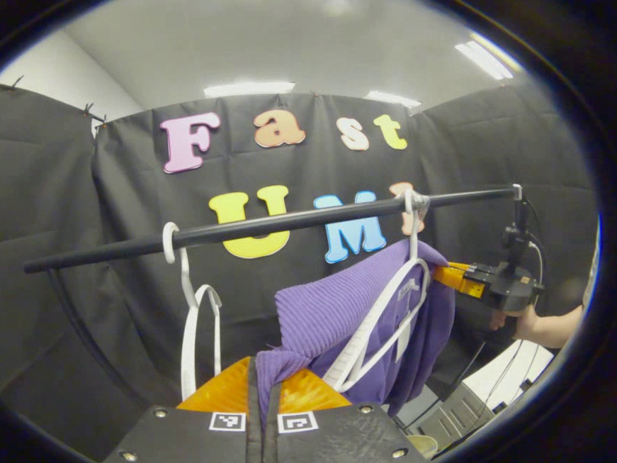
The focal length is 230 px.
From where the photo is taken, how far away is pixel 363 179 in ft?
3.682

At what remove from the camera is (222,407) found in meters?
0.061

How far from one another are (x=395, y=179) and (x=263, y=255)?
87.0cm

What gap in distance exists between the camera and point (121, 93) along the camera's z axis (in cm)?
124.4

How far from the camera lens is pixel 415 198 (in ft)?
0.872

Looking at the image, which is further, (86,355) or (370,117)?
(370,117)

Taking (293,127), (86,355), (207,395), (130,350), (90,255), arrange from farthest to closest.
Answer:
(293,127), (130,350), (86,355), (90,255), (207,395)

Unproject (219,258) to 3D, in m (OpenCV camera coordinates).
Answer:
(-0.340, 0.118, 0.814)

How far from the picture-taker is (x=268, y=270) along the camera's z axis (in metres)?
0.862

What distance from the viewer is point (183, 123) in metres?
0.800

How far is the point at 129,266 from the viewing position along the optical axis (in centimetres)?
67.7

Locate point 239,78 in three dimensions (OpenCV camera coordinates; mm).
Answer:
(-608, -1923, 1858)

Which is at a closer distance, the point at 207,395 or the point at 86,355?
the point at 207,395

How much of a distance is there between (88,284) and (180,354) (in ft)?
1.729

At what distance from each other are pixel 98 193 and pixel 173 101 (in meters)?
2.132

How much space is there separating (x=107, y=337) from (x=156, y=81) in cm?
257.2

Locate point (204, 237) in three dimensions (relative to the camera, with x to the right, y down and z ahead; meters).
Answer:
(-0.091, 0.006, 0.184)

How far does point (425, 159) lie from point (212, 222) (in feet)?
4.352

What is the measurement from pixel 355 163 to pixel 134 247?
1.110 m

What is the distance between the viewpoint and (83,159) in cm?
58.9

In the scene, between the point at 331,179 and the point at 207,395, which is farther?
the point at 331,179

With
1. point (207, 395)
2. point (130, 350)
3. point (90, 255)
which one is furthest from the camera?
point (130, 350)

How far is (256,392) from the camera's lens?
0.079 m
